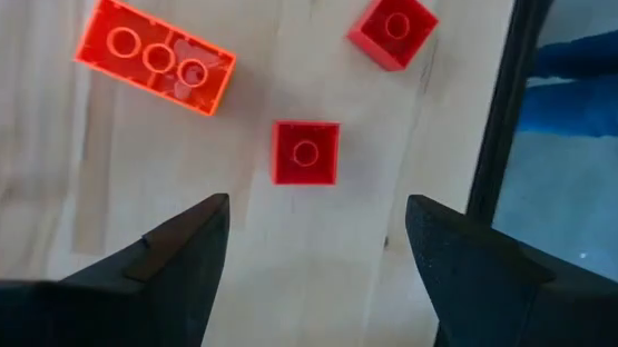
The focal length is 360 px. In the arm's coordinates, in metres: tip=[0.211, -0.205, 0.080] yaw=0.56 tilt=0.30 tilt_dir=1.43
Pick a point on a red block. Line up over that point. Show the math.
Red block: pixel (305, 140)
Where the gripper would land: (283, 171)
Offset right in the image ≈ 0.012 m
Offset up in the image ≈ 0.015 m
Image right, in the arm's axes = (cos(yaw), sin(yaw)) = (cos(0.56), sin(0.56)) = (0.847, 0.531)
Image up, in the arm's axes = (-sin(yaw), cos(yaw)) = (-0.531, 0.847)
Move = offset right · image right + offset up · image up = 0.012 · (0.847, 0.531) + 0.015 · (-0.531, 0.847) = (0.002, 0.019) m
New position = tip + move = (0.211, -0.205) + (0.002, 0.019) = (0.213, -0.186) m
Distance to move = √(0.002² + 0.019²) = 0.019 m
Lined up before moving (within 0.02 m)? 0.019 < 0.02, so yes
